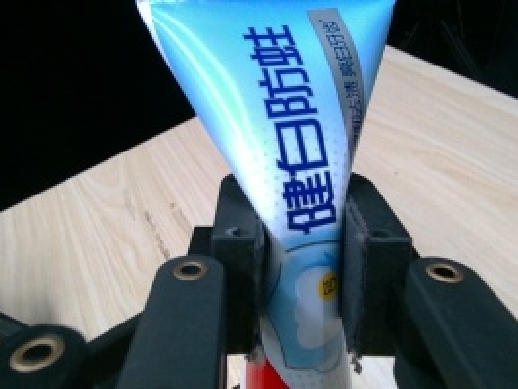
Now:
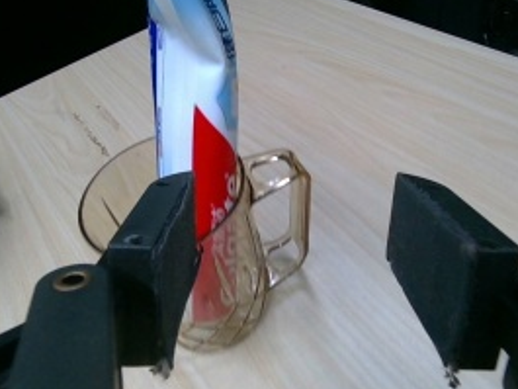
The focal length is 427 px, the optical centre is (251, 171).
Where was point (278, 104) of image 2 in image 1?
hidden
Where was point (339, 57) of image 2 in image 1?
[468, 165]
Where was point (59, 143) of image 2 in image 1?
[127, 253]
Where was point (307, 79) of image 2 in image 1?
[428, 194]
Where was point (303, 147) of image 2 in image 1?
hidden
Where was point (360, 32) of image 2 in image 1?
[493, 128]
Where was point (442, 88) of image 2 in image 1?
out of view
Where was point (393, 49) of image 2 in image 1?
out of view
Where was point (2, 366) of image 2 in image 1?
on the gripper
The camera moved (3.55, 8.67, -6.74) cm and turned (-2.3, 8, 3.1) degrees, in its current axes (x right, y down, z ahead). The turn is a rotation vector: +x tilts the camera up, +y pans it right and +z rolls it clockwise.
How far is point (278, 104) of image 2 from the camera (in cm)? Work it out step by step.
Same point in image 1: hidden, so can't triangulate
Depth by eye ≈ 38.7 cm
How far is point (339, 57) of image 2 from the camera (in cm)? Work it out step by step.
Same point in image 1: (468, 165)
Lens distortion: small
Corrected for the turn = (468, 165) rotated by (2.3, -8, -3.1) degrees = (397, 139)
Parallax in y = 139 - 57 = 82 px
Pixels from centre = 139 - 171 = -32 px
Depth = (focal length · move down - pixels from centre · move ahead) / parallax = (427 · 8.67 - (-32) · (-6.74)) / 82 = (3702.09 - 215.68) / 82 = 3486.41 / 82 = 42.5 cm
